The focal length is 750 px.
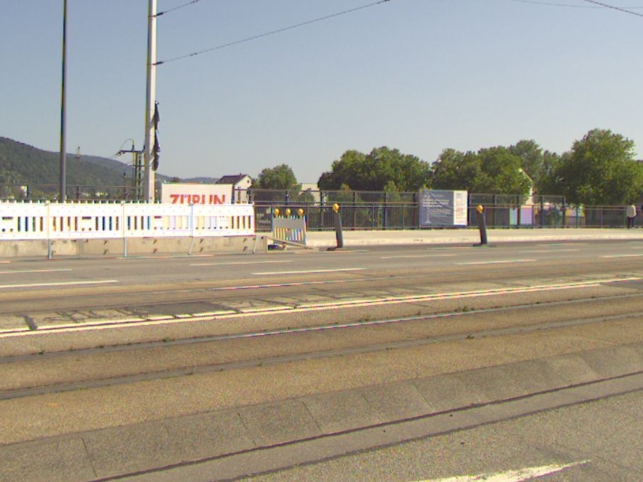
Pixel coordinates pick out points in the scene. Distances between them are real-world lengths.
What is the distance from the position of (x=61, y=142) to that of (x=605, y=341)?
1922cm

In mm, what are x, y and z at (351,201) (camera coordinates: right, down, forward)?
(1311, -1818, 36612)

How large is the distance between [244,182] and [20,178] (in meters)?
10.1

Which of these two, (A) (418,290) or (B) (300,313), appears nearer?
(B) (300,313)

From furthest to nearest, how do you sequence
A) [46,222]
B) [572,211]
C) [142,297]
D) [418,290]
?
[572,211] > [46,222] > [418,290] > [142,297]

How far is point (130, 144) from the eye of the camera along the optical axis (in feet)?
161

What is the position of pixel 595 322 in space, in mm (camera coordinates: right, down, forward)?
(2681, 771, 8197)

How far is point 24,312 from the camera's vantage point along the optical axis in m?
7.30

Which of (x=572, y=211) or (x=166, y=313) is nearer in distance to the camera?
(x=166, y=313)

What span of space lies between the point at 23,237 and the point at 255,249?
6529 mm

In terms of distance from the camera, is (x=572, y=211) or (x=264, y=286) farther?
(x=572, y=211)

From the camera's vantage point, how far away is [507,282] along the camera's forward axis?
1160 cm

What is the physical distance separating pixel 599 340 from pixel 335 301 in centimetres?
282

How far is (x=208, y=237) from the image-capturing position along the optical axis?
22.0 metres

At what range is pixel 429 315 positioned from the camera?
830 centimetres

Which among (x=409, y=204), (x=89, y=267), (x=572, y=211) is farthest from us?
(x=572, y=211)

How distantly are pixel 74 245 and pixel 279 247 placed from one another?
5.97 m

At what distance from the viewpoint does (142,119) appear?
2448cm

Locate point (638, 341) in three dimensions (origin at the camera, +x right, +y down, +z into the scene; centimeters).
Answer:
(284, 87, 759)

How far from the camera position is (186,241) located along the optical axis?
70.5 ft

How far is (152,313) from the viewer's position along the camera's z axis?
774 cm

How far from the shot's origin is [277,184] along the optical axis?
3390 centimetres

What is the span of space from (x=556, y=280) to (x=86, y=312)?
7.18 metres
